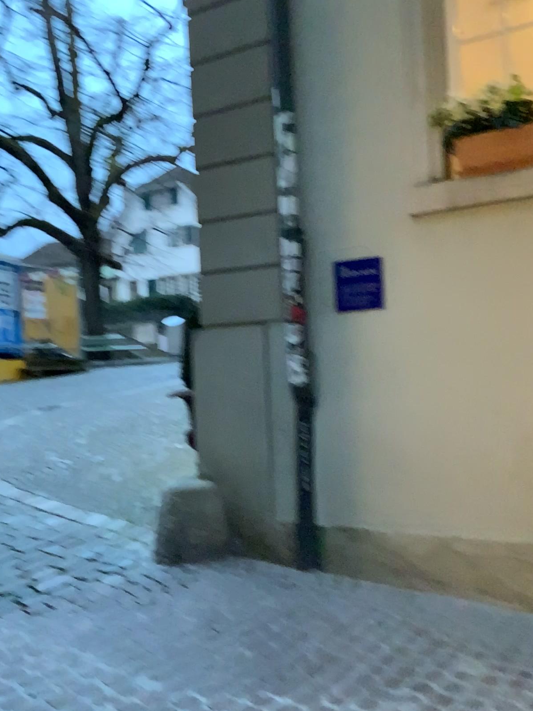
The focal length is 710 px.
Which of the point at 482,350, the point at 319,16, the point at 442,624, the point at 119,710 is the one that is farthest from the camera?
the point at 319,16

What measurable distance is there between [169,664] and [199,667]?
122 millimetres

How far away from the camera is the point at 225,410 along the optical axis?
423 centimetres

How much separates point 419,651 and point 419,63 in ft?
9.29

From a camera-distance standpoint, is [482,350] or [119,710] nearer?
[119,710]

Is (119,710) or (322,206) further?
(322,206)

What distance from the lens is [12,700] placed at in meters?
2.50

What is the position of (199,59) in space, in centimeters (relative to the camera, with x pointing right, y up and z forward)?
(-41, 179, 430)

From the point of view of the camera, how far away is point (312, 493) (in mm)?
3987

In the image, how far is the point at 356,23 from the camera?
150 inches

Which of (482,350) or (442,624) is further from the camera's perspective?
(482,350)

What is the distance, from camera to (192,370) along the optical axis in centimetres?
438

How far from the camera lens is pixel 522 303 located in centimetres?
346

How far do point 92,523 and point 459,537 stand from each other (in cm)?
235

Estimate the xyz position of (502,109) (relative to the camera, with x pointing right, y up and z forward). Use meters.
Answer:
(1.15, 1.20, 3.51)

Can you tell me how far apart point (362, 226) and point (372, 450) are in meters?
1.20

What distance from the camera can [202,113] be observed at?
4304 mm

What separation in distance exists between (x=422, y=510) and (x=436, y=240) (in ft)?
4.57

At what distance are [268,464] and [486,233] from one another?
172cm

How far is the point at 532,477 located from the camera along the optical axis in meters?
3.46

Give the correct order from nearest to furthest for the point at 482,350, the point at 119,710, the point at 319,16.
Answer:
the point at 119,710 → the point at 482,350 → the point at 319,16

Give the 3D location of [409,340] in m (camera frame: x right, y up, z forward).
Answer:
(0.74, 0.08, 3.73)

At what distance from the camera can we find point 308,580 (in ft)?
12.3
